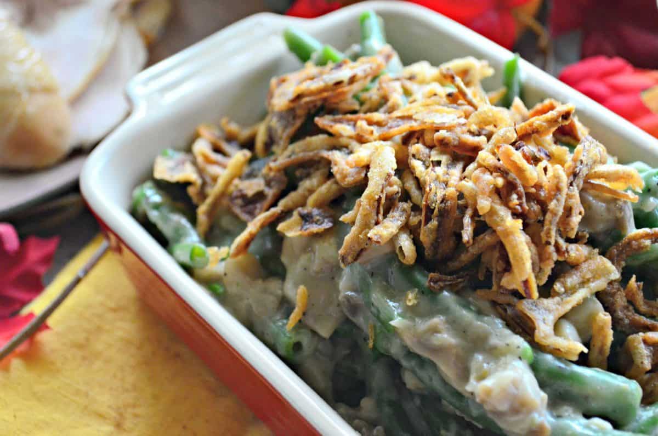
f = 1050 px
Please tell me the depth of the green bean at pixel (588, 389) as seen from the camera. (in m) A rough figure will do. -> about 0.25 m
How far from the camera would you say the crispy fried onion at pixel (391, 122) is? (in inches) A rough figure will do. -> about 11 in
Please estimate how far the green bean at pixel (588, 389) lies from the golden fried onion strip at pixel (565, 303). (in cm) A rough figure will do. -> about 2 cm
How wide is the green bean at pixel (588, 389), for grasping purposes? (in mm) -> about 10 mm
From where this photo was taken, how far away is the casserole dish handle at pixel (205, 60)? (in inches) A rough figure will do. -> about 13 in
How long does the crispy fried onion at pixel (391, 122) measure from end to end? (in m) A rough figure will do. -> about 0.04 m
